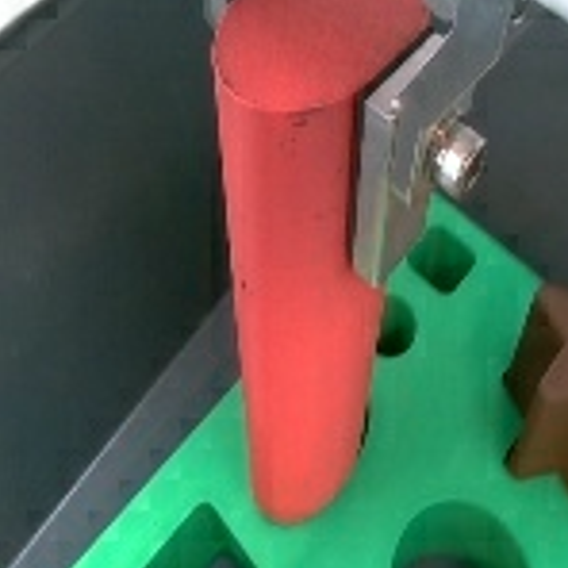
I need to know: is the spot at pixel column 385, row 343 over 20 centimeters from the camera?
Yep
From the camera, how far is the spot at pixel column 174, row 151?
29.9 centimeters
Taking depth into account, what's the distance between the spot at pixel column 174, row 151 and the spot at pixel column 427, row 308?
13.6 centimeters
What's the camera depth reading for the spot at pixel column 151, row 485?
24.4 centimeters
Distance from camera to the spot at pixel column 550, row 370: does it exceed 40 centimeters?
Nope
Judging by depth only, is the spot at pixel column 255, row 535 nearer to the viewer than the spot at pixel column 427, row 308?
Yep
